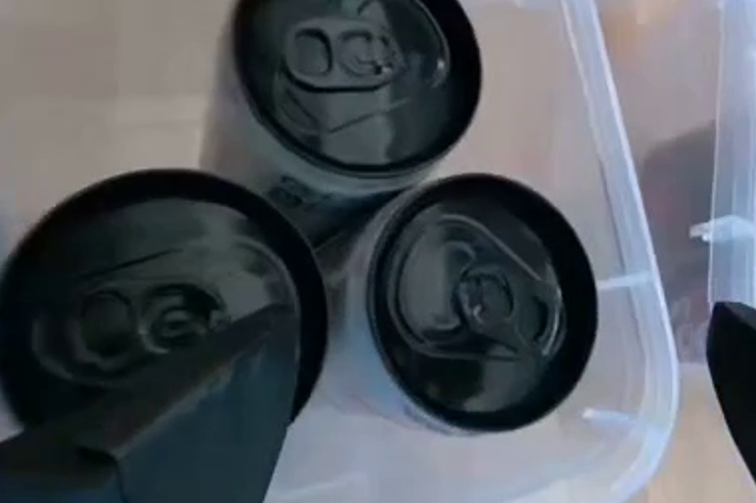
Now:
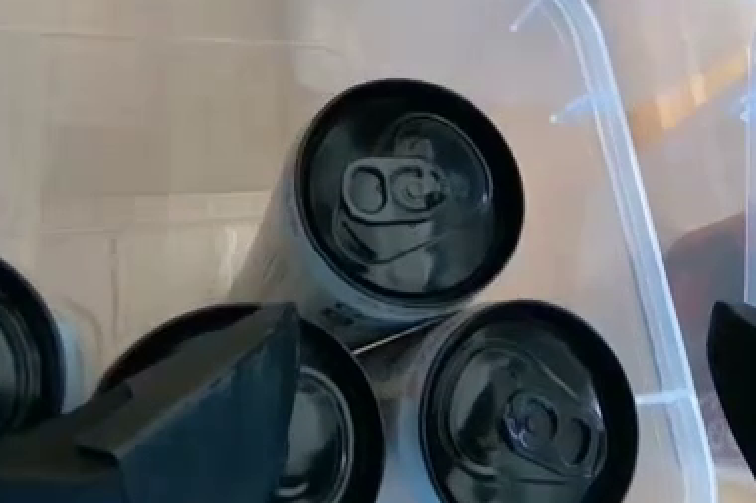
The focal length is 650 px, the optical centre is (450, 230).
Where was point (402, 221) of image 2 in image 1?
[351, 88]
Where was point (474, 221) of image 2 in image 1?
[429, 89]
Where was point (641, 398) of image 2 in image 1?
[604, 283]
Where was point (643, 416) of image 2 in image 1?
[604, 299]
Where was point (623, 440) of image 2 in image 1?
[583, 318]
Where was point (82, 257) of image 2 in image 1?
[28, 160]
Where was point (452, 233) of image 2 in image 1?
[406, 102]
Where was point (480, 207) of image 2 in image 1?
[435, 75]
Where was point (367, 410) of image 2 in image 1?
[313, 283]
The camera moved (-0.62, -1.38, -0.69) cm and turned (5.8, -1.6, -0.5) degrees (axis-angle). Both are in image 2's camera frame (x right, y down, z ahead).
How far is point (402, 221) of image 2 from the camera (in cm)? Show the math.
In image 1: (351, 88)
Lens distortion: small
Corrected for the turn = (351, 88) rotated by (-5.8, 1.6, 0.5) degrees = (372, 155)
Parallax in y = 155 − 221 = -66 px
Pixels from centre = 155 − 230 = -75 px
Depth = (focal length × move down − pixels from centre × move ahead) / parallax = (650 × (-1.38) − (-75) × (-0.69)) / (-66) = (-897 − 51.75) / (-66) = -948.75 / (-66) = 14.4 cm
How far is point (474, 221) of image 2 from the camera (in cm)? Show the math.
In image 1: (429, 89)
Lens distortion: small
Corrected for the turn = (429, 89) rotated by (-5.8, 1.6, 0.5) degrees = (448, 157)
Parallax in y = 157 − 221 = -64 px
Pixels from centre = 157 − 230 = -73 px
Depth = (focal length × move down − pixels from centre × move ahead) / parallax = (650 × (-1.38) − (-73) × (-0.69)) / (-64) = (-897 − 50.37) / (-64) = -947.37 / (-64) = 14.8 cm
